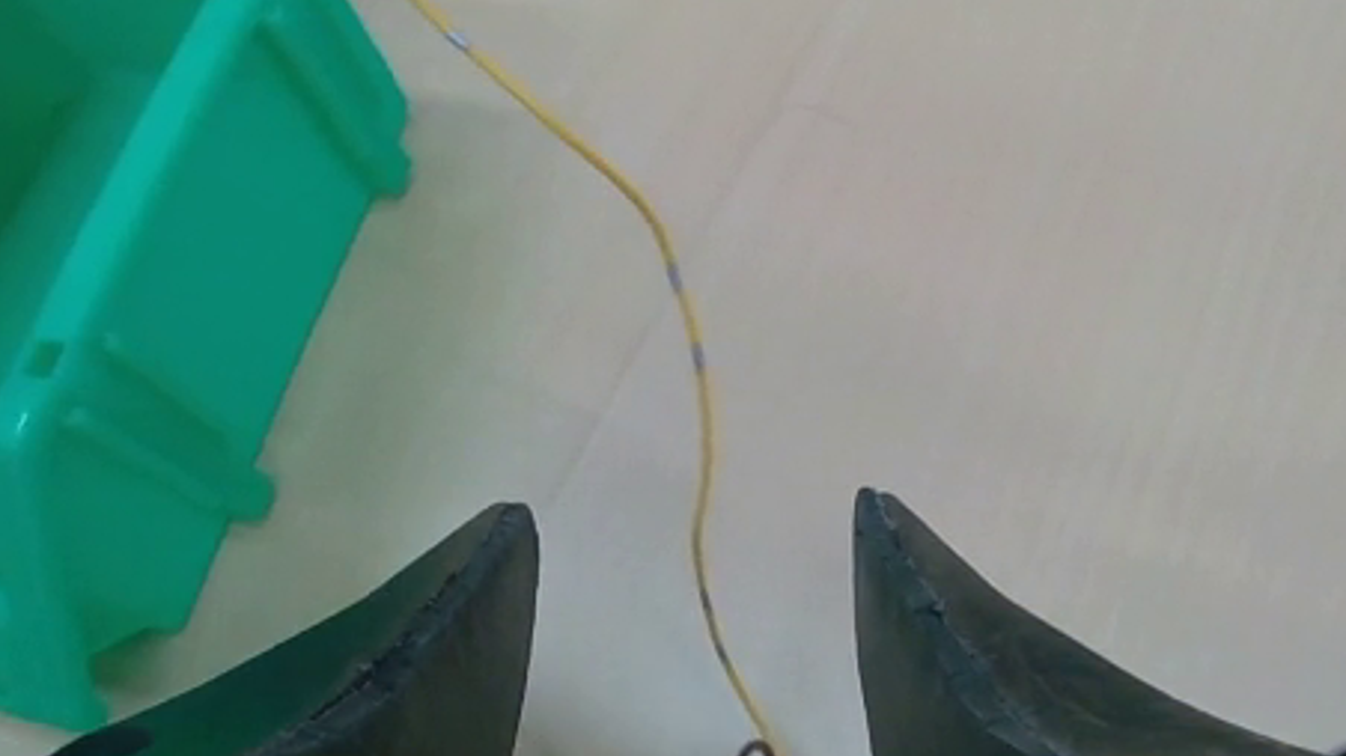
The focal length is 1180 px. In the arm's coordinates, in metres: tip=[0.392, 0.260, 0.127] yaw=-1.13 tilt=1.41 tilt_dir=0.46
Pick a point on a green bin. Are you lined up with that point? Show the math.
Green bin: at (87, 105)
Going straight down, the gripper lands at: (776, 724)
Offset right in the picture ≈ -0.186 m
Offset up in the picture ≈ 0.174 m
Picture right, in the arm's axes = (cos(yaw), sin(yaw)) = (cos(-1.13), sin(-1.13)) = (0.427, -0.904)
Picture up, in the arm's axes = (-sin(yaw), cos(yaw)) = (0.904, 0.427)
Move = offset right × picture right + offset up × picture up = -0.186 × (0.427, -0.904) + 0.174 × (0.904, 0.427) = (0.078, 0.242) m
New position = tip + move = (0.392, 0.260) + (0.078, 0.242) = (0.470, 0.502) m
Distance to move = √(0.078² + 0.242²) = 0.254 m
Lined up (within 0.02 m)? 0.254 ≥ 0.02, so no
